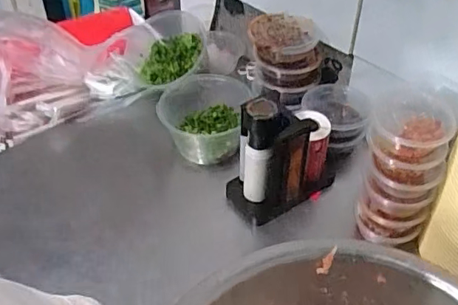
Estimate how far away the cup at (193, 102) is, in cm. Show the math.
Edges: (160, 96), (252, 96)
Actual size ≈ 14.1 cm
Size in the image = 252 − 160 = 92 px
Focal length ≈ 500 px
Distance = focal length × actual size ÷ size in the image = 500 × 14.1 ÷ 92 = 76.6 cm
